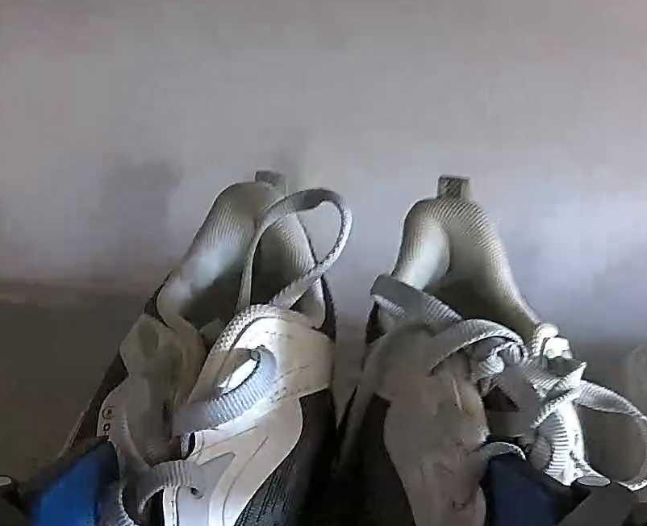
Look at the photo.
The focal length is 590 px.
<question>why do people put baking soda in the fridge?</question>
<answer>It helps absorb and neutralise food odours.</answer>
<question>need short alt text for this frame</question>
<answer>Pair of lace-up sneakers by a wall</answer>
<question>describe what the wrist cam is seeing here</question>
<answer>Two light-coloured sneakers with dark side panels sit next to each other, toes toward the camera, in front of a plain pale wall. Their laces are loose and looping over the tops. Blue and black gripper parts show at the bottom corners.</answer>
<question>How far apart, point to point, are the wall near (297, 79) and the spot at (382, 118) (millimeters)?</question>
<answer>around 54 mm</answer>
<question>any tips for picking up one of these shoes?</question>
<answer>Grip it firmly by the heel collar and keep the fingers clear of the loose laces so they don't snag.</answer>
